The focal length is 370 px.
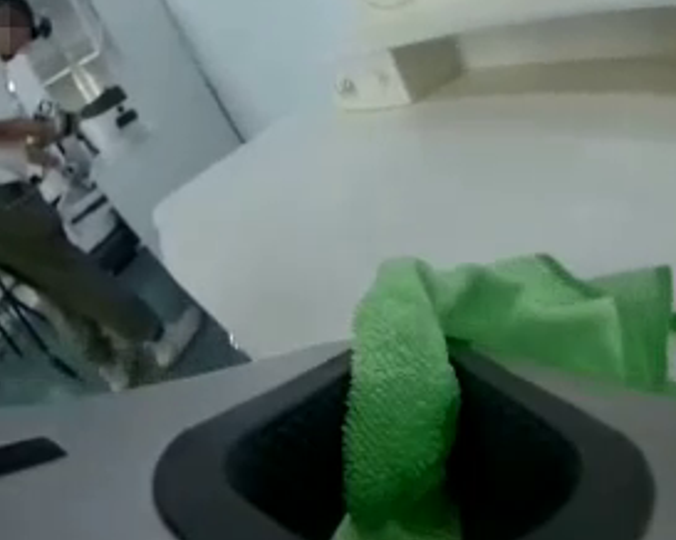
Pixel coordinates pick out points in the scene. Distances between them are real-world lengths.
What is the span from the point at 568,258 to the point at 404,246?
102 millimetres

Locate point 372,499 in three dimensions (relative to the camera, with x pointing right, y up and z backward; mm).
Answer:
(7, -58, -93)

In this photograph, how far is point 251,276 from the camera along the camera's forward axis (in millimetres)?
302

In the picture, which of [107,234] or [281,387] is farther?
[107,234]

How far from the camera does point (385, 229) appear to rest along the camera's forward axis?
26.3 centimetres

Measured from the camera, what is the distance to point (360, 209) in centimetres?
29.7

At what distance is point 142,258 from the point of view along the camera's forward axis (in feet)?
8.37

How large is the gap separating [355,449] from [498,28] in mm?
440

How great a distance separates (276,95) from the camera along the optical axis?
96.1cm

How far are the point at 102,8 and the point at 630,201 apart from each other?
172.5 cm

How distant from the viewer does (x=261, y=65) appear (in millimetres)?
894

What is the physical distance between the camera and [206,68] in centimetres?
129.7

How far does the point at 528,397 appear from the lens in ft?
0.25

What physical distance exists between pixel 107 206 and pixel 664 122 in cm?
174.1

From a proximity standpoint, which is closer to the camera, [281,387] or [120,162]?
[281,387]

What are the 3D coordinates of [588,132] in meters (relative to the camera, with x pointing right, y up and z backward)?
(0.181, 0.092, -0.219)

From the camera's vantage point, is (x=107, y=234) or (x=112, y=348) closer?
(x=112, y=348)
